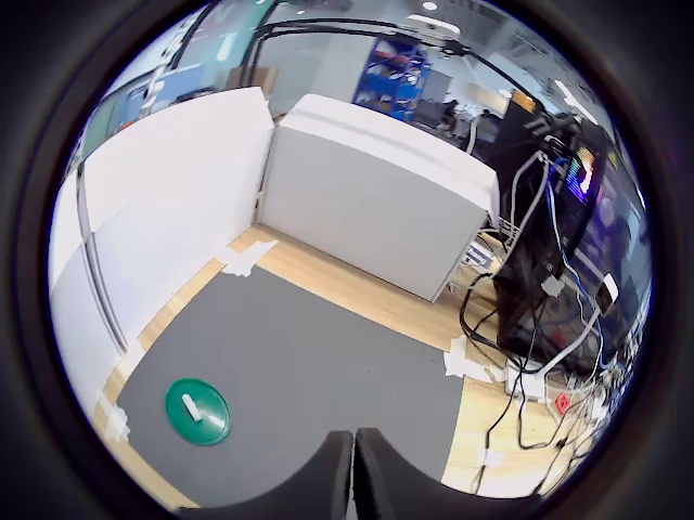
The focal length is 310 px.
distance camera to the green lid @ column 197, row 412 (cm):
24
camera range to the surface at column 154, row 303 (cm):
31
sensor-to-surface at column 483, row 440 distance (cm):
30
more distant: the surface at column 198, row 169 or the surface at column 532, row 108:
surface at column 532, row 108
